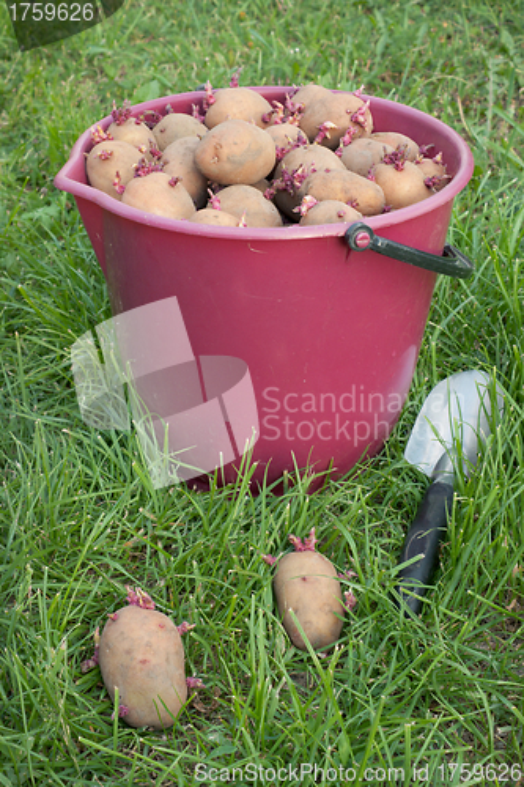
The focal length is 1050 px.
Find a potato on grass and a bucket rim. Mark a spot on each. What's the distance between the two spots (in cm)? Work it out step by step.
Potato on grass: pixel (143, 663), depth ≈ 66.7 cm
Bucket rim: pixel (265, 233), depth ≈ 67.0 cm
Difference in the image plane ≈ 28.3 cm
Depth difference = 67.0 − 66.7 = 0.3 cm
Distance = √(difference in the image plane² + depth difference²) = √(28.3² + 0.3²) = 28.3 cm
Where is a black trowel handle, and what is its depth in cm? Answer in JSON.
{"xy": [424, 543], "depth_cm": 75.8}
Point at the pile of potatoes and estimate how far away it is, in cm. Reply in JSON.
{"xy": [263, 159], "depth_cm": 76.6}
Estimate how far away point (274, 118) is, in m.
0.82
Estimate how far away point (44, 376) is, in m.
0.94
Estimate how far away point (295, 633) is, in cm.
71.5
